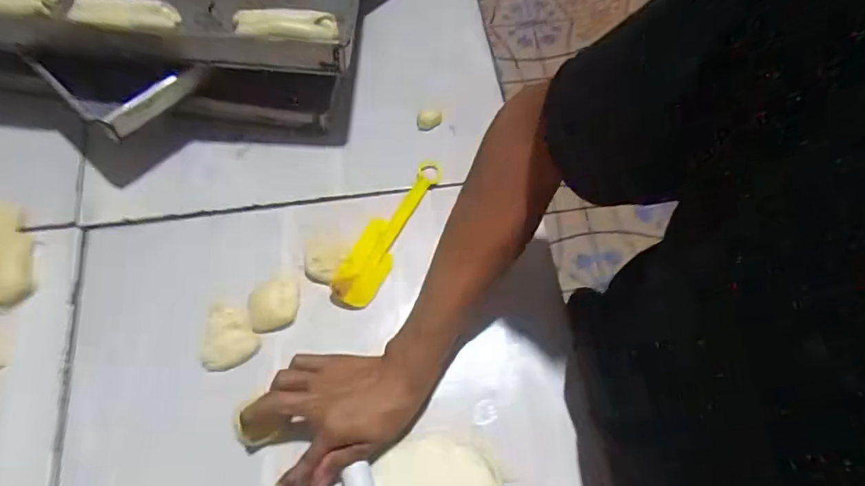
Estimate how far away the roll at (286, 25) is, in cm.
54.8
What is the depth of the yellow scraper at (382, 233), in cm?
57.0
